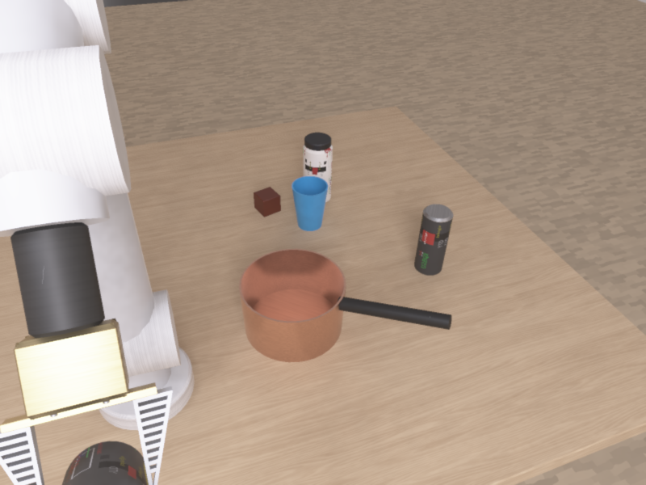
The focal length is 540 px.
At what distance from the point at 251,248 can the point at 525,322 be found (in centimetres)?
52.6

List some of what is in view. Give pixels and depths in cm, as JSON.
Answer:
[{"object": "block", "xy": [267, 201], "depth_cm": 112.6}, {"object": "pot", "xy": [305, 297], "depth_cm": 95.6}, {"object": "jar", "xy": [318, 158], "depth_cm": 110.6}, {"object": "can", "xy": [433, 239], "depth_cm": 95.4}]

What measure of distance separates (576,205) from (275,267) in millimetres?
1973

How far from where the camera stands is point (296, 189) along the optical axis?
3.593 ft

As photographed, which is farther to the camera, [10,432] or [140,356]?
[140,356]

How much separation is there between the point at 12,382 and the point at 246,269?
389 mm

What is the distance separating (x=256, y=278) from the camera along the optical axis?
0.914m

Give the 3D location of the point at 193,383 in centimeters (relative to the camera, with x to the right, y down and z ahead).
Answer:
(-19.5, 21.2, 80.5)

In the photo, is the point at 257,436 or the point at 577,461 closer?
the point at 257,436

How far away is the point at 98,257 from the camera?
59.6cm

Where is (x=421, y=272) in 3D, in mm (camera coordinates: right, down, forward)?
(185, 56, 1010)

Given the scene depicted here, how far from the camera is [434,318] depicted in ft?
2.517

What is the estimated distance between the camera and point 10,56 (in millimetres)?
354

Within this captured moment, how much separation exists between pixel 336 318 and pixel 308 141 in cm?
42.3

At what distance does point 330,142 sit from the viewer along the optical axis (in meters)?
1.106

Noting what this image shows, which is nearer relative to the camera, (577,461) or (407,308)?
(407,308)

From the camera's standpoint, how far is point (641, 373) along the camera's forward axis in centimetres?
84.6

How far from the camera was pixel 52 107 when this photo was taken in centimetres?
34.0
